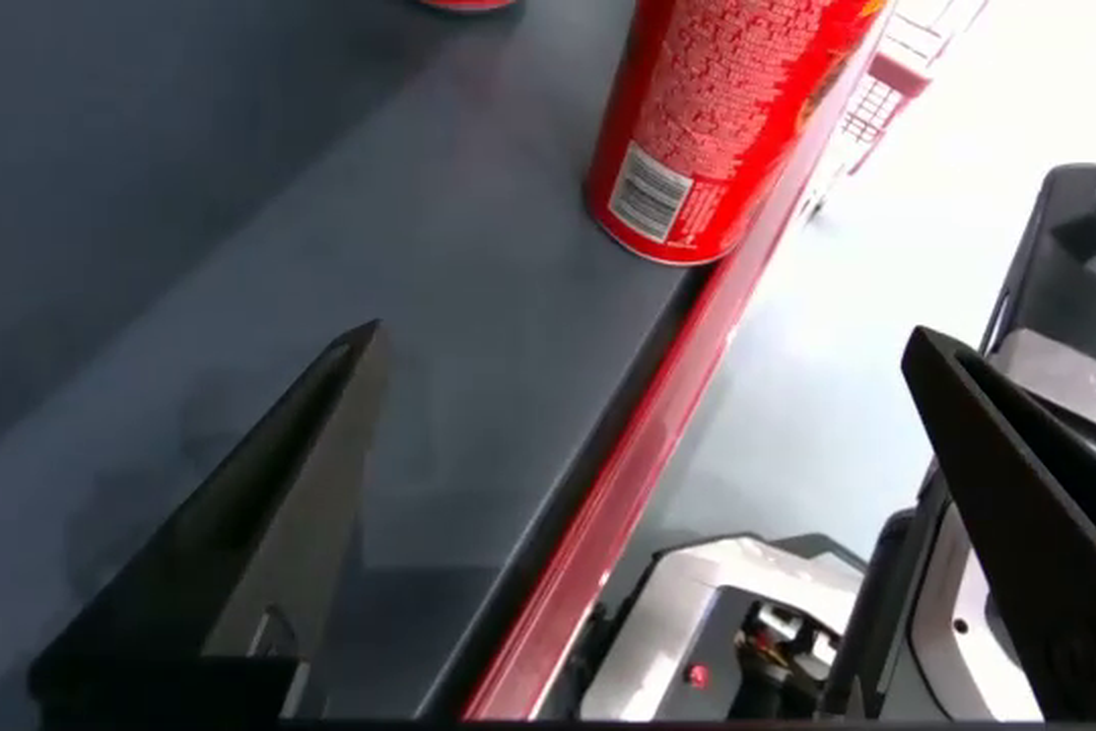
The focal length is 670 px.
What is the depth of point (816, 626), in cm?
96.4
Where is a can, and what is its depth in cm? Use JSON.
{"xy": [731, 61], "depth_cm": 18.3}
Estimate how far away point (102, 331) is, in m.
0.20
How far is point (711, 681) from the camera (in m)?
0.91
